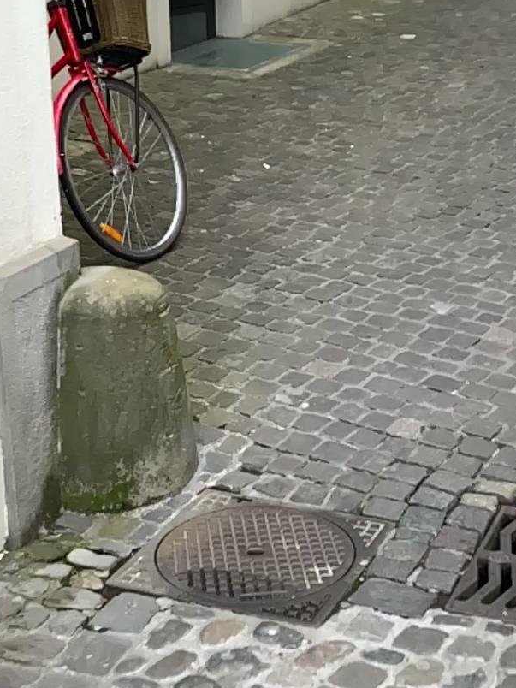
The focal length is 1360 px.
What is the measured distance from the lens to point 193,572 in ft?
9.97

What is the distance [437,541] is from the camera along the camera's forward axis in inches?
124

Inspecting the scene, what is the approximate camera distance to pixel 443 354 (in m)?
4.14

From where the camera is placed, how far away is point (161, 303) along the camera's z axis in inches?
146

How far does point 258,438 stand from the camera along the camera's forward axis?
3650 millimetres

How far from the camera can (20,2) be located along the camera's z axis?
3.08 meters

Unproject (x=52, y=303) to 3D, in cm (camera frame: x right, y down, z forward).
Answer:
(-48, -9, 322)

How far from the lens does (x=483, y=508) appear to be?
3278 millimetres

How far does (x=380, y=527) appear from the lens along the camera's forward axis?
3.21m

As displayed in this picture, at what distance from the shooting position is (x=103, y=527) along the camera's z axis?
3.23 m
